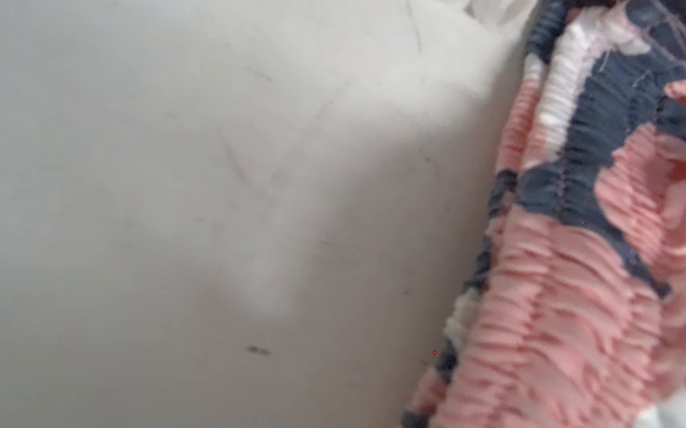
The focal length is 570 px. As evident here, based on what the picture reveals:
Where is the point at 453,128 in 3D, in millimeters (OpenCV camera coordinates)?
(19, -13, 92)

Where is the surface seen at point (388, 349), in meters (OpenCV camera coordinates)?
(0.008, 0.020, 0.090)

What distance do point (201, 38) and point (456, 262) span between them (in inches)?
1.95

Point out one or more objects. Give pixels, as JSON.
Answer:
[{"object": "pink shorts", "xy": [519, 357]}]

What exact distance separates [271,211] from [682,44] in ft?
0.221

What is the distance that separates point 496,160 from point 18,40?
6.7 cm

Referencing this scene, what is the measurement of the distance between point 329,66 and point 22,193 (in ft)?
0.133

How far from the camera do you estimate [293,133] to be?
3.29 inches

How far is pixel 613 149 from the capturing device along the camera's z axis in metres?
0.084

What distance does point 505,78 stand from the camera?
0.096 m

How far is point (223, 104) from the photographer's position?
0.263ft

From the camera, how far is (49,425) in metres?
0.074

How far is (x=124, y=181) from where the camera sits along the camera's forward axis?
0.250 ft

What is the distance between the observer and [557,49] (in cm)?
8.5

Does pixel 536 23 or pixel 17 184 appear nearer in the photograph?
pixel 17 184

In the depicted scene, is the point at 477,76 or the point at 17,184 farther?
the point at 477,76

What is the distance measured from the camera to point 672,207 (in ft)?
0.284

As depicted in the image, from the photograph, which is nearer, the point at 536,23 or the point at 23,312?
the point at 23,312
